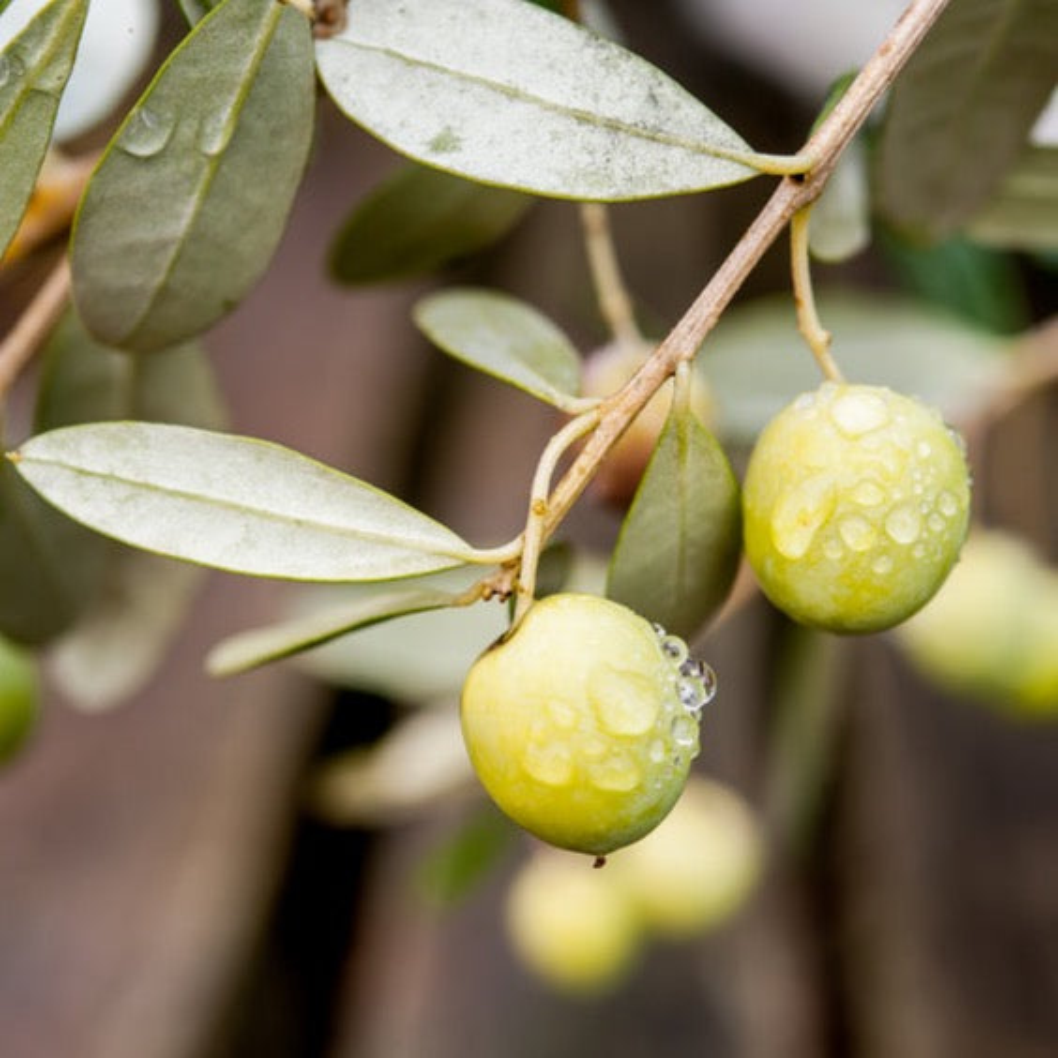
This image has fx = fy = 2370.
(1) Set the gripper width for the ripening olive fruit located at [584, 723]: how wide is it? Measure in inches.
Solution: 0.7 inches.
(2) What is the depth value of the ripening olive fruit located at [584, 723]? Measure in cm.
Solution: 17.0 centimeters.
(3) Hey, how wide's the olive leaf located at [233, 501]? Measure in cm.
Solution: 1.0 centimeters.
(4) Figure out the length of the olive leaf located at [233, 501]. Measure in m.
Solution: 0.036 meters.
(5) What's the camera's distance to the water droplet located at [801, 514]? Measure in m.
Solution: 0.180 meters.
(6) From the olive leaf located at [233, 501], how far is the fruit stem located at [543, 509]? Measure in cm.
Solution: 2.3 centimeters.
